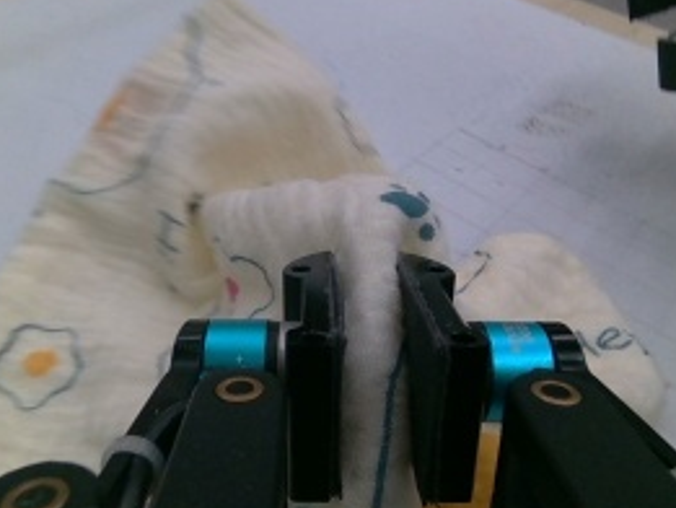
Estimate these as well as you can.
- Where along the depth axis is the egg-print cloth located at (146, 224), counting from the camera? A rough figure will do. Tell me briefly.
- The camera sees the egg-print cloth located at (146, 224) at a depth of 18 centimeters.
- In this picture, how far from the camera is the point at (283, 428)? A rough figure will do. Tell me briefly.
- The camera is separated from the point at (283, 428) by 6 centimeters.
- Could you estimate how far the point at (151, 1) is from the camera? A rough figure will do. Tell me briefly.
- The estimated depth of the point at (151, 1) from the camera is 35 centimeters.
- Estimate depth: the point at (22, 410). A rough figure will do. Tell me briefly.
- The estimated depth of the point at (22, 410) from the camera is 15 centimeters.
